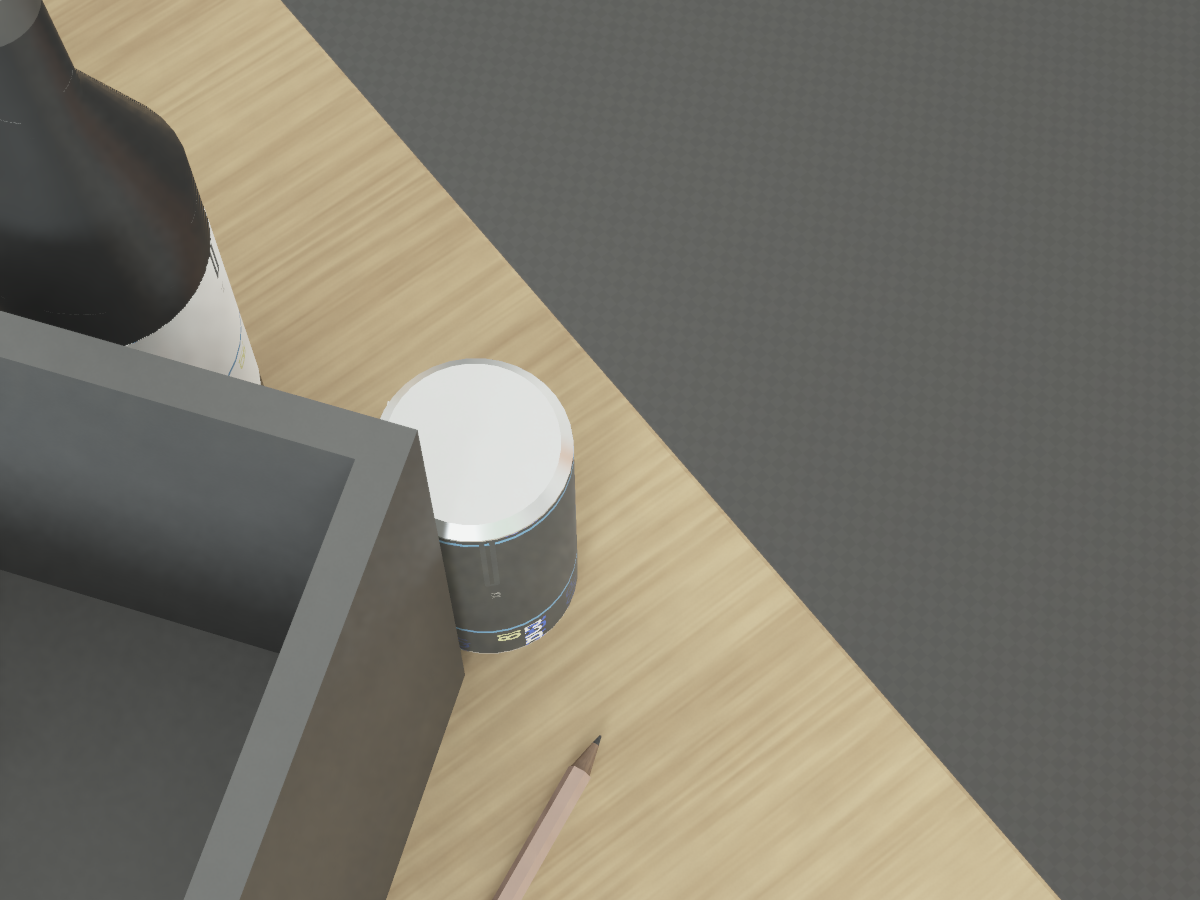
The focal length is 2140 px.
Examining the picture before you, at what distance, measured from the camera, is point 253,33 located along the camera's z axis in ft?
2.99

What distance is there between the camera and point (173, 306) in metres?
0.68

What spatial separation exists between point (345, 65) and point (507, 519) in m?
1.39

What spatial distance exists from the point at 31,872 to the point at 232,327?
0.684 feet

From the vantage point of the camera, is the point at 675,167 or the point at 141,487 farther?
the point at 675,167

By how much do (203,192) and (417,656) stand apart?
0.28 m

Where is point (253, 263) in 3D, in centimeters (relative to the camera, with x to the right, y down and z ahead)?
(-14.0, -7.6, 86.7)

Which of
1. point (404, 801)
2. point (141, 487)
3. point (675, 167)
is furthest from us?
point (675, 167)

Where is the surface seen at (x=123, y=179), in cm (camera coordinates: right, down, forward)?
(-14.2, -8.0, 63.6)

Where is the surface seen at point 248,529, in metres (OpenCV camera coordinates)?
(-0.111, 0.025, 0.676)

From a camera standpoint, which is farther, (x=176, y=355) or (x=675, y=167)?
(x=675, y=167)

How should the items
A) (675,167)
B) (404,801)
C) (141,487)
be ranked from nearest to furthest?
(141,487)
(404,801)
(675,167)

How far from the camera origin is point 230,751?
78.1 centimetres

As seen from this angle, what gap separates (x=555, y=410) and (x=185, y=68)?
0.970 ft

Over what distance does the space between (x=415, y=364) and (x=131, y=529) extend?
0.556 feet

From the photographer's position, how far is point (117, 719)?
2.580 ft

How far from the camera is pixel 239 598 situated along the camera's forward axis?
0.75 meters

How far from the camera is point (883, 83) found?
2.00 m

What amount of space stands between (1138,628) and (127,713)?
3.837ft

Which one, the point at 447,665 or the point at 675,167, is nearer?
the point at 447,665

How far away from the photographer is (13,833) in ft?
2.52

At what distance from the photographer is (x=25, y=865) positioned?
76.5 centimetres

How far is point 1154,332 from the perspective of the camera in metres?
1.89
